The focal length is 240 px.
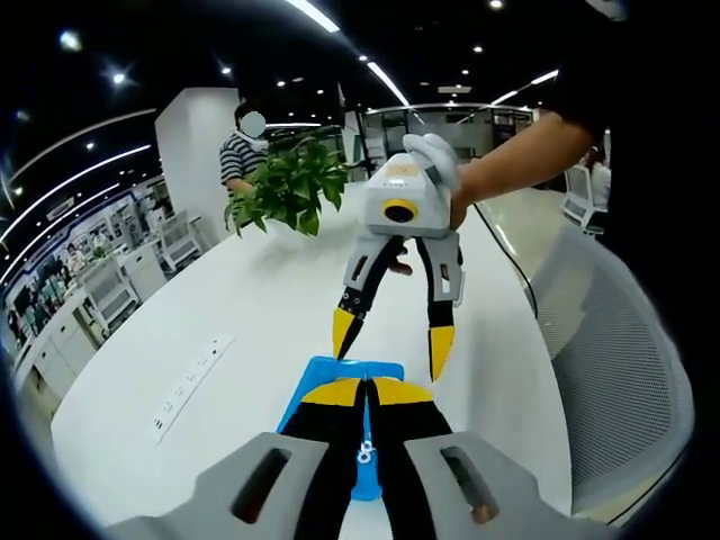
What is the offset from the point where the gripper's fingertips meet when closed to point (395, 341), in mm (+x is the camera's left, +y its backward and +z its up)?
(-45, -254, -54)

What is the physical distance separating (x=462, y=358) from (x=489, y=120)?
6.34m

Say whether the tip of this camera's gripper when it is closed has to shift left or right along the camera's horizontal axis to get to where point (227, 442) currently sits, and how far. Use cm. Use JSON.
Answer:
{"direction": "left", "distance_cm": 19.5}

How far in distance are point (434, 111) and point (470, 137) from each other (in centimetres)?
109.9

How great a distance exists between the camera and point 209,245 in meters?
2.64

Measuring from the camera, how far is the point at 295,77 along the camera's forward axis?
305.7cm

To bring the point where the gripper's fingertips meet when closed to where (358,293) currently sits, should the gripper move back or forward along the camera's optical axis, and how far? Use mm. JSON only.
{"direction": "forward", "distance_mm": 105}

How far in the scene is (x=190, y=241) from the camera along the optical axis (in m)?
2.24

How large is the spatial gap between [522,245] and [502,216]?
0.89 meters

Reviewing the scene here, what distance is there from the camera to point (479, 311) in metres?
0.39

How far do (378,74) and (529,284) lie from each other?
4977 mm

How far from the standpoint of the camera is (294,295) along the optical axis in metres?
0.53

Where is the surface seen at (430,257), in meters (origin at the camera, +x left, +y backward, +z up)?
(-0.058, -0.207, 0.013)

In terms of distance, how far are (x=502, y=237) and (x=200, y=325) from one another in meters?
2.65

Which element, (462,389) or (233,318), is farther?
(233,318)

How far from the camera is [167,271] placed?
199.6 cm

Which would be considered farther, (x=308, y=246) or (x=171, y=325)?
(x=308, y=246)

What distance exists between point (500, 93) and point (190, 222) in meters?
6.70

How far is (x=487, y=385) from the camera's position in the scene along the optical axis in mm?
264

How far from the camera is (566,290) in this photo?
12.19 inches

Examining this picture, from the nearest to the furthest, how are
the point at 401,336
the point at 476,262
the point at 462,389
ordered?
1. the point at 462,389
2. the point at 401,336
3. the point at 476,262

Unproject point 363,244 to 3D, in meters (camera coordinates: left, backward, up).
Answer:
(0.001, -0.229, 0.026)

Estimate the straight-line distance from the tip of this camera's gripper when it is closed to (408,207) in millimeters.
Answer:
122

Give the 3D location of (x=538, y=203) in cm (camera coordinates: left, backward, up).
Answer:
(-295.1, -314.6, 116.7)

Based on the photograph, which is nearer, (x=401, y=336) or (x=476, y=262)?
(x=401, y=336)

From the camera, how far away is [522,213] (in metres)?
2.81

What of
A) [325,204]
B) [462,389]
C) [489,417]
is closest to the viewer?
[489,417]
